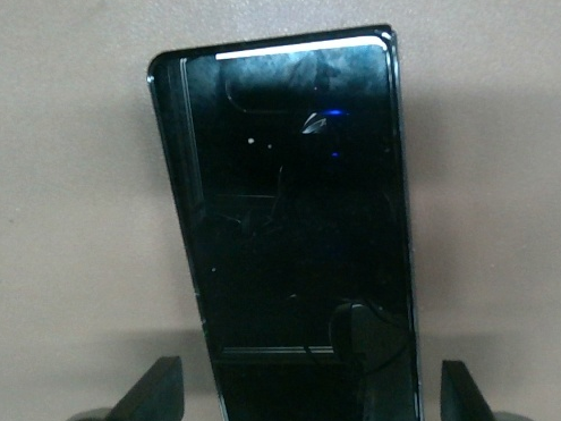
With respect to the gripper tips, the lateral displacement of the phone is 0.4 centimeters left.
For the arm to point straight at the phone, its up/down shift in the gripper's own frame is 5.3 centimeters up.
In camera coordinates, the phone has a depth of 13.6 centimeters.
